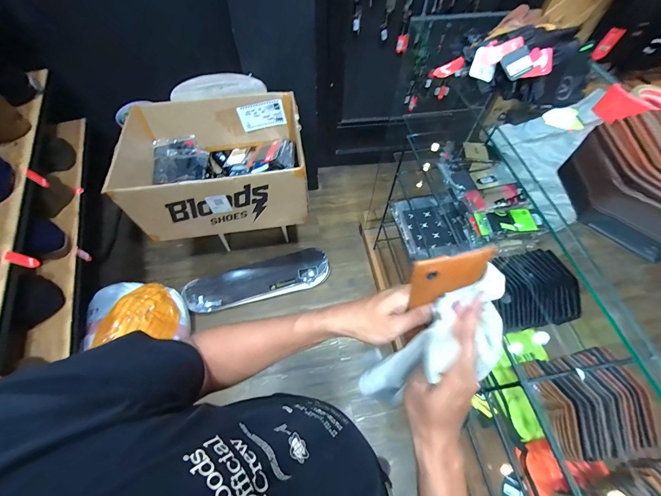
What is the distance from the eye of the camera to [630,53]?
1.485 meters

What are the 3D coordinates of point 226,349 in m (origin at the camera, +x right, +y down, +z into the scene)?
(-0.144, 0.141, 0.399)

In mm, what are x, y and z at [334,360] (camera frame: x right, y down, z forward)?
(20, 545, 1399)

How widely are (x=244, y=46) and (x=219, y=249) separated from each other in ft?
3.358

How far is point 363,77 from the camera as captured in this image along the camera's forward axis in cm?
153.3

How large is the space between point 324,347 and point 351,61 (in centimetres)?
142.2

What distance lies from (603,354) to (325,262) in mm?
1164

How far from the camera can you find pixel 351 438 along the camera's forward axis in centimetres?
41.4

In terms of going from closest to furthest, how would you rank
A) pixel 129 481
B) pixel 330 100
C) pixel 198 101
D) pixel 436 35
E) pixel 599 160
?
pixel 129 481 < pixel 599 160 < pixel 198 101 < pixel 436 35 < pixel 330 100

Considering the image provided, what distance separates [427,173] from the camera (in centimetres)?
113.6

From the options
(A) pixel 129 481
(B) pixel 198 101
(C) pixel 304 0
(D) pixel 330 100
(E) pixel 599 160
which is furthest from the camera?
(D) pixel 330 100

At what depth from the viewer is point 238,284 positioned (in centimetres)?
158.9

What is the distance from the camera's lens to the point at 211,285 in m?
1.576

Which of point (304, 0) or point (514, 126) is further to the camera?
point (514, 126)

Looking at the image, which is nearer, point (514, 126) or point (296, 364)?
point (296, 364)

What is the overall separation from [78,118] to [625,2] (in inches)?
100.03

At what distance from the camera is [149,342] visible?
38.2cm

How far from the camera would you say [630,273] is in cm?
144.9

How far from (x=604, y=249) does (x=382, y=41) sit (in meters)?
1.534

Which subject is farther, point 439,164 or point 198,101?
point 198,101

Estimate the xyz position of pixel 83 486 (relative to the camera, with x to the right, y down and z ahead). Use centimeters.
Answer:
(-15.7, 15.2, 18.5)

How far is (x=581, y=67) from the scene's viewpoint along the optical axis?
606 millimetres

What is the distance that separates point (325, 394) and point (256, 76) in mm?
1454
